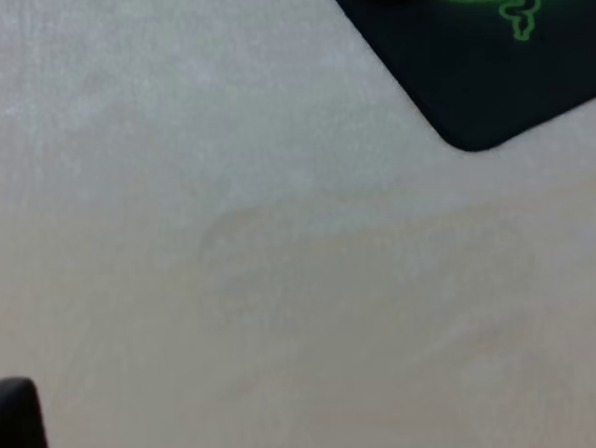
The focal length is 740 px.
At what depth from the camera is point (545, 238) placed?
0.386 metres

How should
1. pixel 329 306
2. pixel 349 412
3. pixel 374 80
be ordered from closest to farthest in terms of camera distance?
pixel 349 412
pixel 329 306
pixel 374 80

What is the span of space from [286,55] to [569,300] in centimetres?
22.1

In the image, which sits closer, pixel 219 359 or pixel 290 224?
pixel 219 359

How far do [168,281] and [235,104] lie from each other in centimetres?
12.0

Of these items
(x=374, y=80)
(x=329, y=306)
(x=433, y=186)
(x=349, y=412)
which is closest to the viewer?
(x=349, y=412)

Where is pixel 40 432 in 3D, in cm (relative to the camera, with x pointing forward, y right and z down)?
(11.7, -4.0, 3.3)

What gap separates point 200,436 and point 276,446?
0.036 metres

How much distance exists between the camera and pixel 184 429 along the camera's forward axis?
0.342 metres

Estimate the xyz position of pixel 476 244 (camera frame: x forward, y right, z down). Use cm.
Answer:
(38.6, 9.4, 1.1)

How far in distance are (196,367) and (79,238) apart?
0.099m

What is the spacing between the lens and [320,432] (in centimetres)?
33.8

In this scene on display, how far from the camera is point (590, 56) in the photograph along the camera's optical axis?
44.7 cm

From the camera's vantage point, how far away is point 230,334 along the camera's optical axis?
1.198 ft

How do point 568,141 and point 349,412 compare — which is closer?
point 349,412

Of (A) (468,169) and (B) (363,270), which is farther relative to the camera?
(A) (468,169)

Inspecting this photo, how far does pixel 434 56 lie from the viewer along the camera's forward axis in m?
0.451

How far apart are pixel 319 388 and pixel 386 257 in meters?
0.079

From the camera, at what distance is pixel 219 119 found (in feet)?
1.427

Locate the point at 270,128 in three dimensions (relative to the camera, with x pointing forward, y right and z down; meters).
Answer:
(0.430, -0.016, -0.055)

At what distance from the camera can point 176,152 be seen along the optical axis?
1.390 ft

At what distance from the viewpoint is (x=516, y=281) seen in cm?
37.4

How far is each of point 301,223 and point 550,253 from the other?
0.431ft
